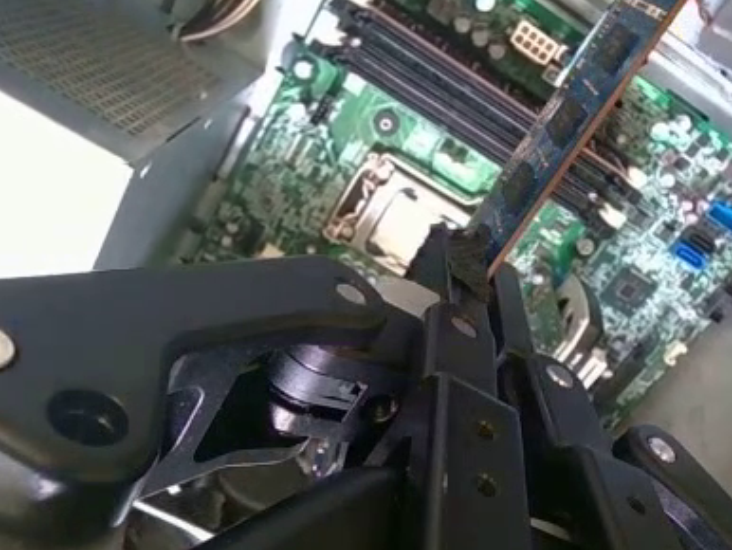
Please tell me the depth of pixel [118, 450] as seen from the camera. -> I'd say 6.9 cm.
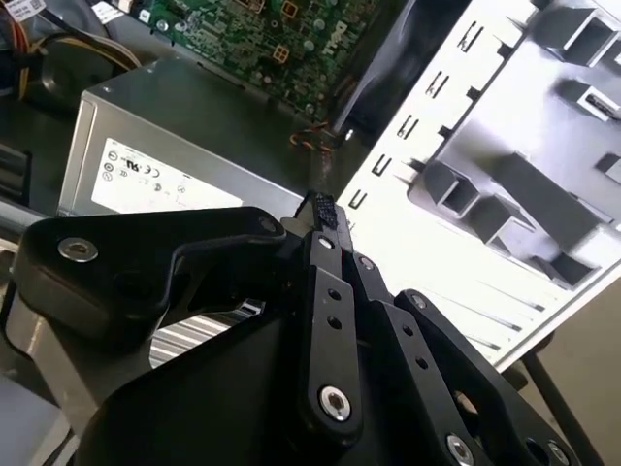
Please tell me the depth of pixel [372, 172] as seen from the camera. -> I'd say 19.4 cm.
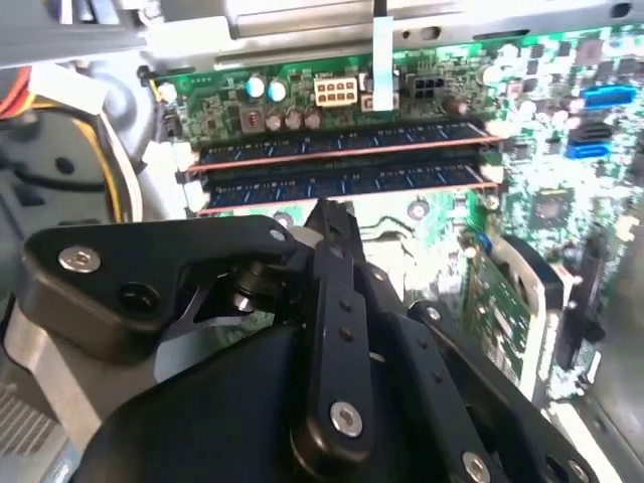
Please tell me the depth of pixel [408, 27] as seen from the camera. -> I'd say 18.5 cm.
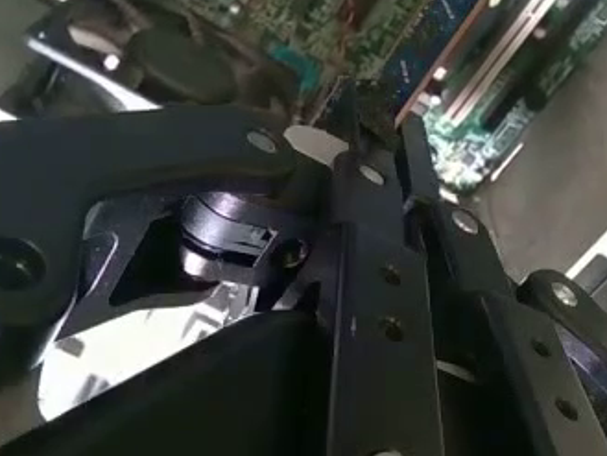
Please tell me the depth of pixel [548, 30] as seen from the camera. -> I'd say 34.5 cm.
